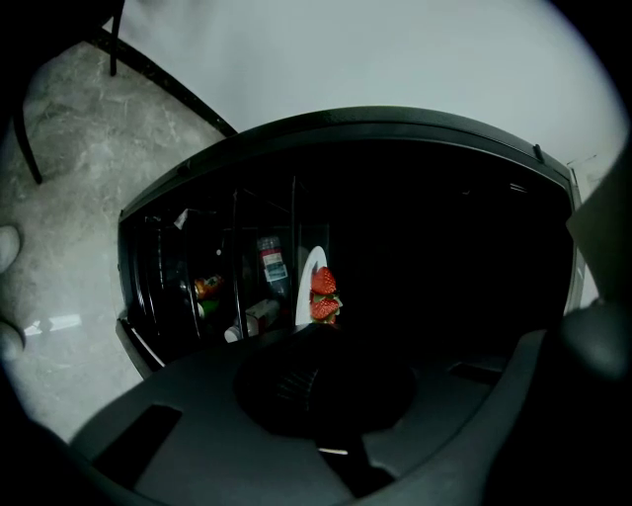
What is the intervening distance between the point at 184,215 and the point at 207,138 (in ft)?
2.559

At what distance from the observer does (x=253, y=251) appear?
427 mm

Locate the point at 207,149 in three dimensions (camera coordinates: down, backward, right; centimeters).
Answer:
(-11.3, -12.3, -12.0)

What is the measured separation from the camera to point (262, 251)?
40.5 cm

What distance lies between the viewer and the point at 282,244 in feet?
1.382

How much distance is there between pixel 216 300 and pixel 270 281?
8.25 inches

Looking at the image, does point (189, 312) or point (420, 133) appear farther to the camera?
point (189, 312)

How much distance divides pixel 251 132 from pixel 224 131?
969 mm

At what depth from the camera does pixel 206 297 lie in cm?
38.8

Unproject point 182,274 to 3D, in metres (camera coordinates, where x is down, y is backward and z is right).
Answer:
(0.074, -0.390, -0.444)

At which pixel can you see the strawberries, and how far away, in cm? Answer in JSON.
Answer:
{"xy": [324, 295], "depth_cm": 17.8}

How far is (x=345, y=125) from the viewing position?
0.298 feet

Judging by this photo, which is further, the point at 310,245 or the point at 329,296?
the point at 310,245

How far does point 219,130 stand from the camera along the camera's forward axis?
651 mm

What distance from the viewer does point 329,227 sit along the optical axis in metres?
0.357

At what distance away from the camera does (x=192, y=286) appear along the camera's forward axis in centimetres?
22.0

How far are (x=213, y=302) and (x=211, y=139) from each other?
34.67 inches

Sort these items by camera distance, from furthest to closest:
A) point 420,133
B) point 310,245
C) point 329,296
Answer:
point 310,245 > point 329,296 > point 420,133

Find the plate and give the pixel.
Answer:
(307, 278)
